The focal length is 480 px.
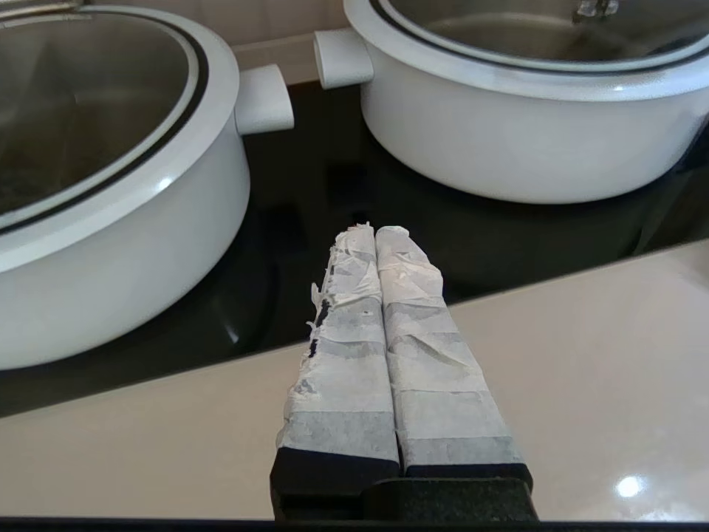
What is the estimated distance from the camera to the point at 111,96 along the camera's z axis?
1.318 feet

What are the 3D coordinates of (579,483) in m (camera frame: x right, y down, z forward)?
(0.126, 0.122, 0.270)

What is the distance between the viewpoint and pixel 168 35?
0.383 m

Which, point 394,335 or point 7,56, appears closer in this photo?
point 394,335

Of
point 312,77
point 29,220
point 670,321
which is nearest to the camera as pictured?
point 29,220

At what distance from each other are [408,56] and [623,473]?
1.002ft

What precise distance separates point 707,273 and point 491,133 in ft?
0.635

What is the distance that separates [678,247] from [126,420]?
0.423 m

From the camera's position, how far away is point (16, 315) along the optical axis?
267 millimetres

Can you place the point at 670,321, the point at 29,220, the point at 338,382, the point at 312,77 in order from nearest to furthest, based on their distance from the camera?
1. the point at 338,382
2. the point at 29,220
3. the point at 670,321
4. the point at 312,77

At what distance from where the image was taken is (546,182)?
0.387 metres

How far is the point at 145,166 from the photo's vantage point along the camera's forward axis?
27.4 cm

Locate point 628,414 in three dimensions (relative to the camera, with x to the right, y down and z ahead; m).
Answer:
(0.167, 0.091, 0.296)

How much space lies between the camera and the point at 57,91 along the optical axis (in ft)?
1.315

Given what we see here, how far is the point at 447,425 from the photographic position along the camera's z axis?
81 mm

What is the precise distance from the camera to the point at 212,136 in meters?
0.297

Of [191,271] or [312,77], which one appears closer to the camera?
[191,271]

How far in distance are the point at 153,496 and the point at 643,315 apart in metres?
0.341

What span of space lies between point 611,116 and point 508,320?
0.523 ft

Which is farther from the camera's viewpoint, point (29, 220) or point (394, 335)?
point (29, 220)

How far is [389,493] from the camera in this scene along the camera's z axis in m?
0.067

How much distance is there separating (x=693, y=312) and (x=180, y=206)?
35.7cm

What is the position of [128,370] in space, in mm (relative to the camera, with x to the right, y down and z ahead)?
(-153, 71, 316)
